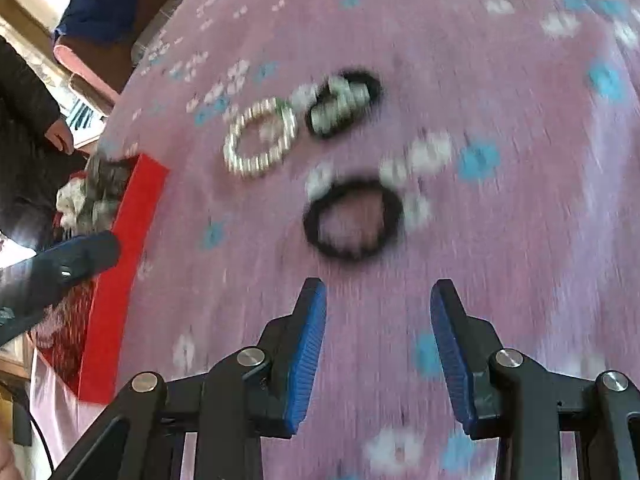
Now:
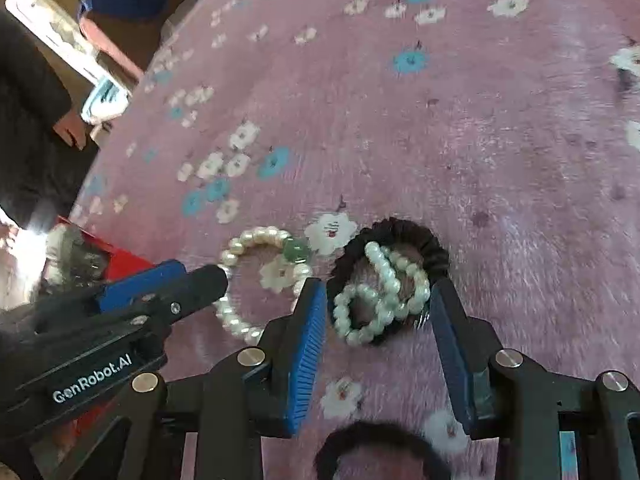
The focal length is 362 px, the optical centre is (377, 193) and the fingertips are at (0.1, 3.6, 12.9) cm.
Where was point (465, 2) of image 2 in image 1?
out of view
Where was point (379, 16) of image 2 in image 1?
out of view
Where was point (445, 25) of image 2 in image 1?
out of view
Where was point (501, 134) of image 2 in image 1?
[409, 23]
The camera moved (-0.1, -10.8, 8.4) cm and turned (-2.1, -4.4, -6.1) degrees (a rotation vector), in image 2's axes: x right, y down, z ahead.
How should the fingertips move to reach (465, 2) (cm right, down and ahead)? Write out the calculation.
Same point in image 1: out of view, so can't triangulate
Depth ≈ 21.8 cm
Right of the camera ≈ 6.1 cm
Down from the camera ≈ -13.1 cm
From the fingertips = (right, down, depth) - fingertips = (6.1, -13.1, 21.8) - (0.1, 3.6, 12.9) = (6.0, -16.7, 8.9) cm
Would the fingertips close on that exact spot? no
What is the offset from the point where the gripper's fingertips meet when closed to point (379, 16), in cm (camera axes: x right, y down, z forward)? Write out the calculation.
Same point in image 1: out of view, so can't triangulate
Depth ≈ 25.0 cm
Right of the camera ≈ 0.2 cm
Down from the camera ≈ -13.4 cm
From the fingertips = (right, down, depth) - fingertips = (0.2, -13.4, 25.0) - (0.1, 3.6, 12.9) = (0.1, -17.0, 12.1) cm
Would the fingertips close on that exact spot? no
